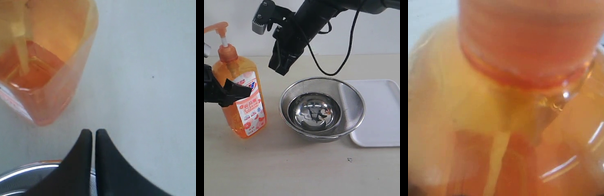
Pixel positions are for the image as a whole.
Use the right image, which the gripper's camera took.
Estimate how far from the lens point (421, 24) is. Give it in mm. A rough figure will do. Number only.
361
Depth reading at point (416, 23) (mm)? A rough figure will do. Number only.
362
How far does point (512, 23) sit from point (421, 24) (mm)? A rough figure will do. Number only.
167
